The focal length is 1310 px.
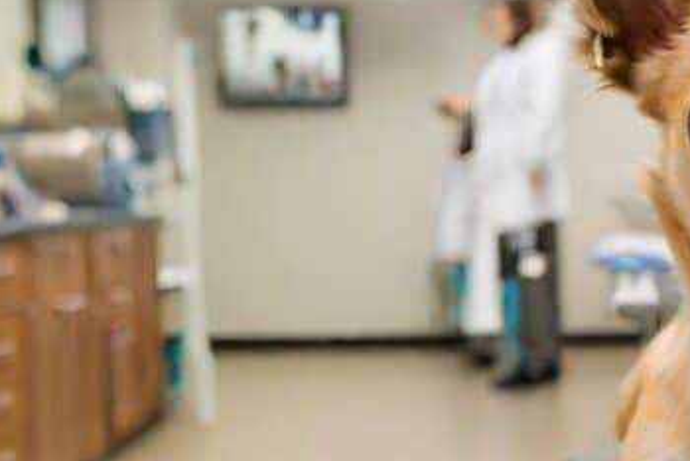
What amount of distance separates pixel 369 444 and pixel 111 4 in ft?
4.89

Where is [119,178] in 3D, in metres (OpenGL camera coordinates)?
(-0.75, 0.17, -4.46)

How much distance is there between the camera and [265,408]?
3.21m

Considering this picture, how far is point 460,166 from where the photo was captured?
4.39 m

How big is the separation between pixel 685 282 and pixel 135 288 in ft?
12.2

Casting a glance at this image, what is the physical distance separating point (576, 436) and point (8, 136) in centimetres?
218

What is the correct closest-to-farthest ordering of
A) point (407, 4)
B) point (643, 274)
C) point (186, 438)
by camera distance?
point (407, 4) → point (643, 274) → point (186, 438)

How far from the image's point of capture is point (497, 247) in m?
4.84

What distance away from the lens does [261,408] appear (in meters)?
3.24

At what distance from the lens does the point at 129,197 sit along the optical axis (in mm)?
4593

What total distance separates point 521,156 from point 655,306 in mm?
1386

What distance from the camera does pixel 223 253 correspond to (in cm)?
337

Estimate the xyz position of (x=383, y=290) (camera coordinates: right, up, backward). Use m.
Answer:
(0.13, -0.20, -4.22)

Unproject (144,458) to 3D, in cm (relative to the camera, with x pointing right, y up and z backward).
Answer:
(-59, -68, -388)

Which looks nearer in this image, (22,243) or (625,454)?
(625,454)

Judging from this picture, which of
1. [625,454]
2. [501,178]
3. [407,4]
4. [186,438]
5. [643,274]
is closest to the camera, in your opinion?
[625,454]

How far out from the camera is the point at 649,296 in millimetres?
3104

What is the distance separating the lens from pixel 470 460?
385cm

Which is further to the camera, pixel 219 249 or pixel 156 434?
pixel 156 434

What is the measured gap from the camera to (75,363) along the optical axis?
3.77 metres

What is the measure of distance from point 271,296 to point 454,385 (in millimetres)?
1646

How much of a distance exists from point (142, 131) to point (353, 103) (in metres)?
1.15

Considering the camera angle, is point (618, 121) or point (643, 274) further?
point (643, 274)
